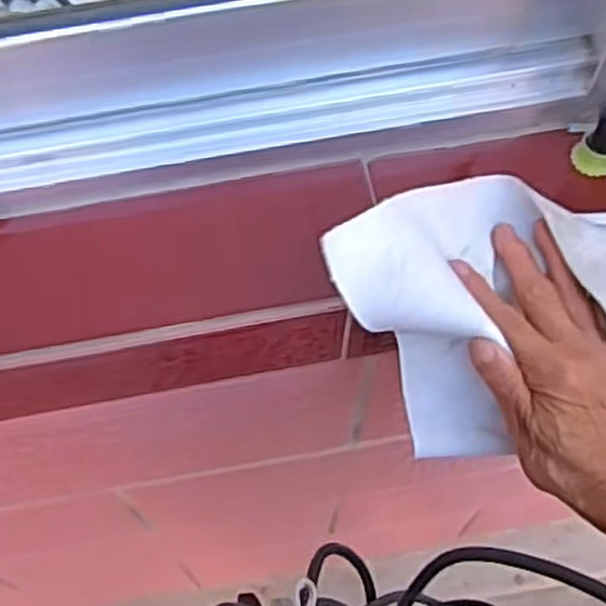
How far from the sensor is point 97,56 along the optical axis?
0.513 meters

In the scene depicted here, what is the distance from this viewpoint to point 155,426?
1.870 feet

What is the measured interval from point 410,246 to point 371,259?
2.3cm

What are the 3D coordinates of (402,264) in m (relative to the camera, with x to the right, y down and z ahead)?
(0.050, -0.019, 0.411)

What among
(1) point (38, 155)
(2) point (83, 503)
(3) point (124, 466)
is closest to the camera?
(1) point (38, 155)

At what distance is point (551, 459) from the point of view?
426 millimetres

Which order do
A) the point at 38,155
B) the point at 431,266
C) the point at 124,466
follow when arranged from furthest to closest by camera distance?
the point at 124,466, the point at 38,155, the point at 431,266

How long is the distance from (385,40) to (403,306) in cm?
21.2

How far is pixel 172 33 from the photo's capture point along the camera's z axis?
52.4cm

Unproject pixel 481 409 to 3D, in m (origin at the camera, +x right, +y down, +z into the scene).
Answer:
(0.101, 0.061, 0.465)

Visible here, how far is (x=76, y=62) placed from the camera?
1.665ft

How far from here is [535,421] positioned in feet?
1.393

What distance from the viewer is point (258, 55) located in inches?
21.49

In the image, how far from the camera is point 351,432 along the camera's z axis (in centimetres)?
69.1

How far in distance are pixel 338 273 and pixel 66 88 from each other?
0.240 meters

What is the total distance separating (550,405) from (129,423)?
0.282 meters

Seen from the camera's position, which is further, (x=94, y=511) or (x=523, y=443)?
(x=94, y=511)

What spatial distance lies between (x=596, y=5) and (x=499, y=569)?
100.5 centimetres

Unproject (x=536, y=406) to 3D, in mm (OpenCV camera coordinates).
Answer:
(121, 54, 427)

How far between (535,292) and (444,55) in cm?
17.7

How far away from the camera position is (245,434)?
64.2 cm

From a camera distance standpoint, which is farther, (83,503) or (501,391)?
(83,503)

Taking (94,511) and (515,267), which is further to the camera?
(94,511)
